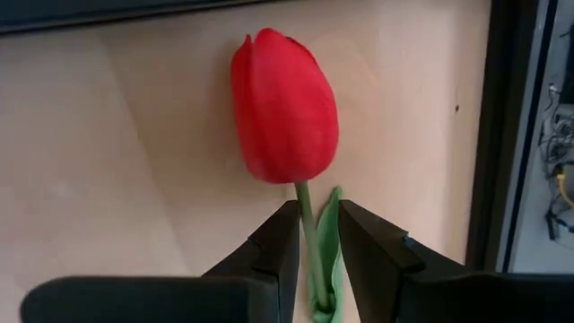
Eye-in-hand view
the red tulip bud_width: 3.0 cm
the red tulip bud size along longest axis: 4.4 cm
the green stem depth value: 13.1 cm
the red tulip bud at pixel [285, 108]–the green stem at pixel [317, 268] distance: 8.1 cm
